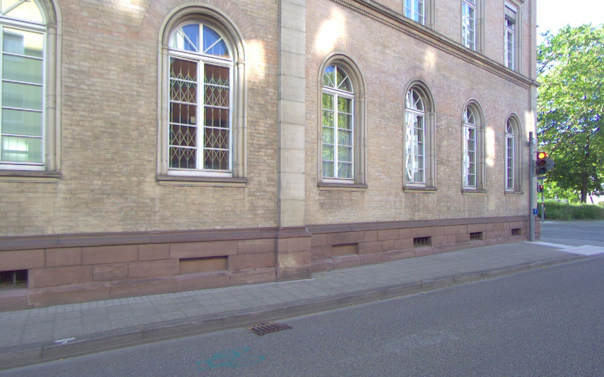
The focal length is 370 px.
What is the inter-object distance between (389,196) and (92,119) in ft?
22.5

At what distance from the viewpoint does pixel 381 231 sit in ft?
30.1

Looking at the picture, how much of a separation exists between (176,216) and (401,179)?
6050mm

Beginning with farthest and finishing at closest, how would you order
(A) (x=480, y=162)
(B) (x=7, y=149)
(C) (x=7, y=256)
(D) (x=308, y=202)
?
(A) (x=480, y=162)
(D) (x=308, y=202)
(B) (x=7, y=149)
(C) (x=7, y=256)

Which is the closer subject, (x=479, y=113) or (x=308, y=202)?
(x=308, y=202)

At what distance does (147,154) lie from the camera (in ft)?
19.0

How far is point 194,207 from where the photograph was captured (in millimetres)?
6148

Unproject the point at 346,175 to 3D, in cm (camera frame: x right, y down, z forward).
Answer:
(103, -29, 880)

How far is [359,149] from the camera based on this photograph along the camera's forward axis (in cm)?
883

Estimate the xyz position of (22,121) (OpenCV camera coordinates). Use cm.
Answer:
(-428, -98, 549)

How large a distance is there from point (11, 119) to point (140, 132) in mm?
1903

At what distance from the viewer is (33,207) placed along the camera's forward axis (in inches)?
195

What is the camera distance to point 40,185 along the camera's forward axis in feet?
16.4

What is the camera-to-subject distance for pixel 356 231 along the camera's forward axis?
852cm

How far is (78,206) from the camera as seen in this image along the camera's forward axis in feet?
17.2

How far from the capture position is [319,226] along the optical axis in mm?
7852

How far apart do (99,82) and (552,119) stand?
131ft

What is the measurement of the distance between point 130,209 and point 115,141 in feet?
3.32

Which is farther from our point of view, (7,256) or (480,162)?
(480,162)

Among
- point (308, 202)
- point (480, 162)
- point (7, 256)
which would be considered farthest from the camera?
point (480, 162)

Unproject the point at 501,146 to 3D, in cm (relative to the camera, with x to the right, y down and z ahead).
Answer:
(706, -144, 1371)

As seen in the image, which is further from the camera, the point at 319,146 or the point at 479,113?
the point at 479,113

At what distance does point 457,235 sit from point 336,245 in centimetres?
514
